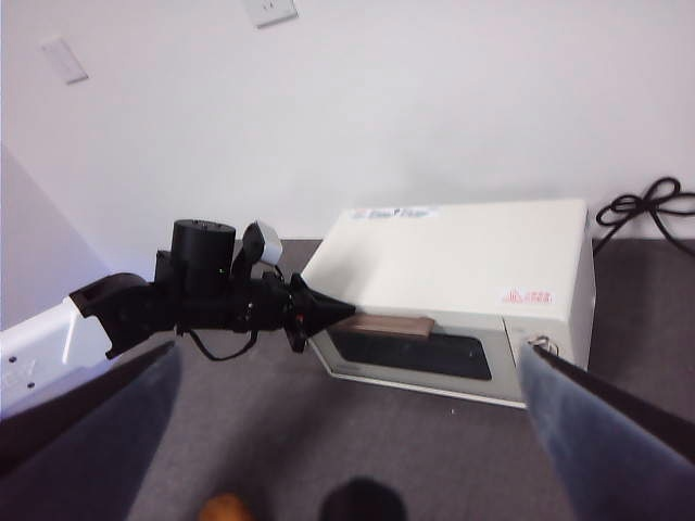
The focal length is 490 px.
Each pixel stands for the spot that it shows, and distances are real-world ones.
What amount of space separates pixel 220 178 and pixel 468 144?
59.2 centimetres

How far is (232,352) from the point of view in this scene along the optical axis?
92.7cm

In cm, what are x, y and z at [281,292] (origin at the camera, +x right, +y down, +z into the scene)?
(-8.6, 3.9, 56.3)

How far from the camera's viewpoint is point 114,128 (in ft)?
3.822

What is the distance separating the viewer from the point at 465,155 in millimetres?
848

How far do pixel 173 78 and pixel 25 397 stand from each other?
29.03 inches

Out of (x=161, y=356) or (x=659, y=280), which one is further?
(x=659, y=280)

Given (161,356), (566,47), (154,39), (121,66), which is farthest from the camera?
(121,66)

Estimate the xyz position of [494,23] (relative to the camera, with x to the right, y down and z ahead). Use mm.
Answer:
(194, -331, 689)

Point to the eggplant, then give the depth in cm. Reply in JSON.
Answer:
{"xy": [364, 503], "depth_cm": 62.1}

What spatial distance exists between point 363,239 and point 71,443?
63.2 centimetres

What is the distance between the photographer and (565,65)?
689 millimetres

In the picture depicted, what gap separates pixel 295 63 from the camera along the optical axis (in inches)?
33.79

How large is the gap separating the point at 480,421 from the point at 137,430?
0.617 metres

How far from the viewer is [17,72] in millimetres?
1156

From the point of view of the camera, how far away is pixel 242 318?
534 millimetres

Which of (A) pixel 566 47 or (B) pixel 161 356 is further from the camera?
(A) pixel 566 47

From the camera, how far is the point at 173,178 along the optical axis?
1.208m
